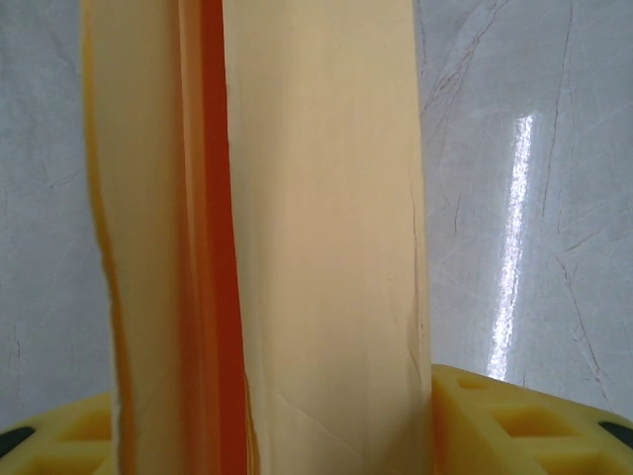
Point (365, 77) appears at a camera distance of 7 centimetres.
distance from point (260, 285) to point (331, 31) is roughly 5 centimetres
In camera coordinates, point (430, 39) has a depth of 18 centimetres.
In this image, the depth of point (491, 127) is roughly 18 centimetres.
